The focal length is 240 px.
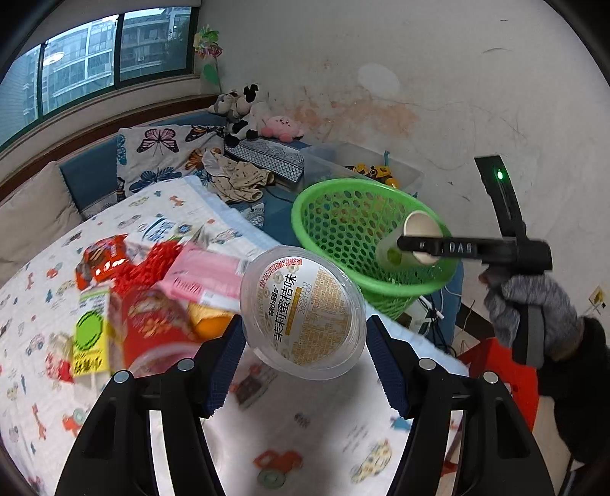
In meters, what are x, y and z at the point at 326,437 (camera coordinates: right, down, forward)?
(0.019, 0.157, 0.164)

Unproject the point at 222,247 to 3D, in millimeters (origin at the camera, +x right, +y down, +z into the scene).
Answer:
(-118, -17, 324)

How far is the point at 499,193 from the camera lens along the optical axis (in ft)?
0.49

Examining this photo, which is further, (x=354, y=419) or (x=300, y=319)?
(x=354, y=419)

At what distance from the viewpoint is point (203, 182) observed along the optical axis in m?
0.97

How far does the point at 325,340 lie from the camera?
4.51 inches

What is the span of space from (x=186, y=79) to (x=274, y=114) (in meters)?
1.03

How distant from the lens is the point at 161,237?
0.27 m

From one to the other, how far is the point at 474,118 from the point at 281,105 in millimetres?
986

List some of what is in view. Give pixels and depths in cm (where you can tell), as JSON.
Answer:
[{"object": "red cup", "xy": [153, 324], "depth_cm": 15.1}, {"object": "basket", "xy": [343, 225], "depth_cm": 48.7}, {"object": "pink wrapper", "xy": [206, 275], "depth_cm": 21.5}, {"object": "yellow-green carton", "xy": [90, 336]}, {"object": "clear plastic jelly cup", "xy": [303, 317]}, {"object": "red stool", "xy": [507, 374]}]

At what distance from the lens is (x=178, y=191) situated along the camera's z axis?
437 mm

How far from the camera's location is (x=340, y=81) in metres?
0.84

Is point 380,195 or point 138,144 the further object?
point 138,144

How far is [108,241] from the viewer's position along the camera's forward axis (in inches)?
10.61

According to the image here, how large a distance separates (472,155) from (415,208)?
0.58 m

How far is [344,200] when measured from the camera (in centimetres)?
44.7

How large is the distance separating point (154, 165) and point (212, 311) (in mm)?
1009

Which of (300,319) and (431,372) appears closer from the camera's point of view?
(431,372)
